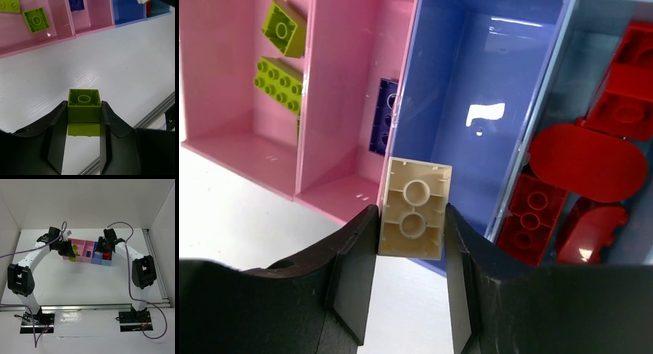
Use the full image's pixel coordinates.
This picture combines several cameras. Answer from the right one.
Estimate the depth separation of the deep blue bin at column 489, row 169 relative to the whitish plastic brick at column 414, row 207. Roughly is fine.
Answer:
Close to 88 mm.
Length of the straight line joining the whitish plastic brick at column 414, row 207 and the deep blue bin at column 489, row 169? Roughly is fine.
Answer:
About 106 mm.
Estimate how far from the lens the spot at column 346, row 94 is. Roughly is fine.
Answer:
It's about 239 mm away.
